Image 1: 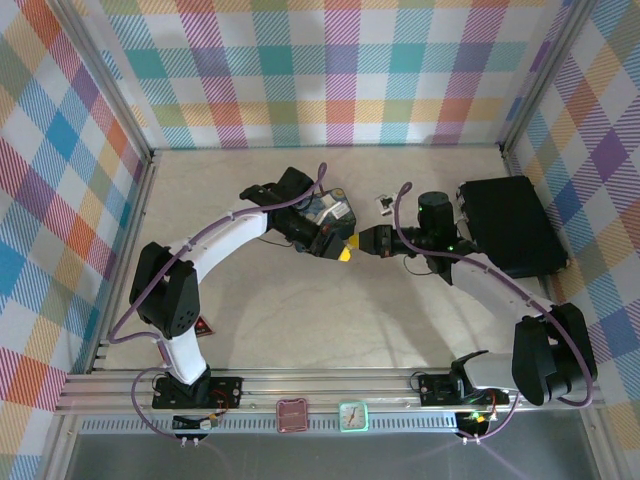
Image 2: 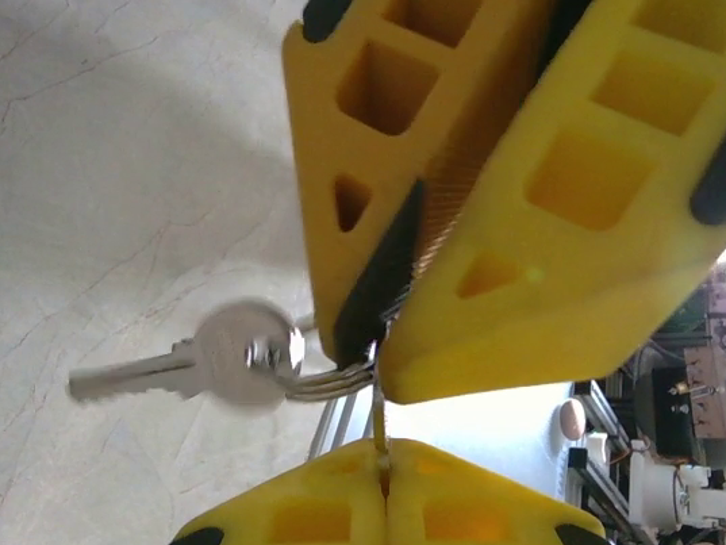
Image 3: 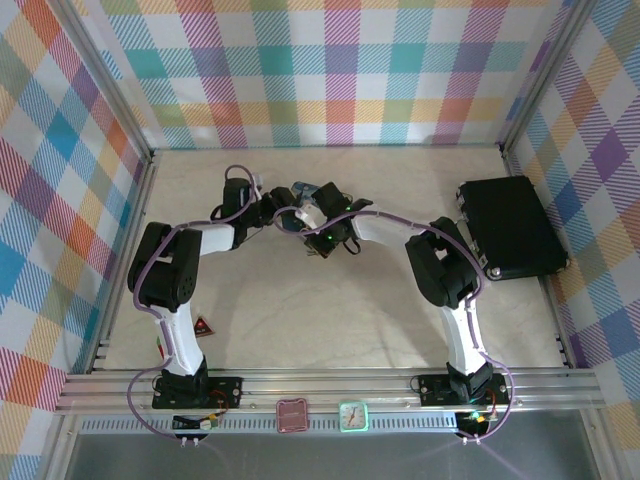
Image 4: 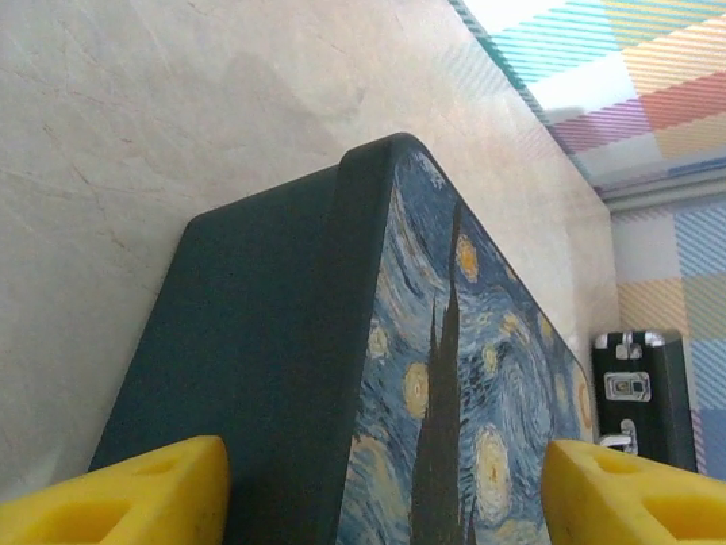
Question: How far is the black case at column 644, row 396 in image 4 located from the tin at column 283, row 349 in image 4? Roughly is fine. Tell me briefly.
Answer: Straight line: 50cm.

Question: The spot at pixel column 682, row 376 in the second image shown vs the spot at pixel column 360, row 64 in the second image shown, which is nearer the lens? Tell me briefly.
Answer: The spot at pixel column 360, row 64 in the second image shown is nearer.

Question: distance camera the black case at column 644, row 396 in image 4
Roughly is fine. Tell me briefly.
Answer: 50cm from the camera.

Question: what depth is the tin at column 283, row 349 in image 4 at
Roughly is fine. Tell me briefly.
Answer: Estimated at 11cm.

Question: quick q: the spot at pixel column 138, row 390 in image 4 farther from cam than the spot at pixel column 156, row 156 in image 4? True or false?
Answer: False

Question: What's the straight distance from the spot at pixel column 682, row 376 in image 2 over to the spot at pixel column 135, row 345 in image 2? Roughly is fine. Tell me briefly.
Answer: Best guess: 160cm.

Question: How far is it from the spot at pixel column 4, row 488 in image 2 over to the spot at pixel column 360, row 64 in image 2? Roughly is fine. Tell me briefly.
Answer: I get 23cm.

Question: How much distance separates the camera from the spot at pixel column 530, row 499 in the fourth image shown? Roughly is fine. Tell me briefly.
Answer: Roughly 16cm from the viewpoint.

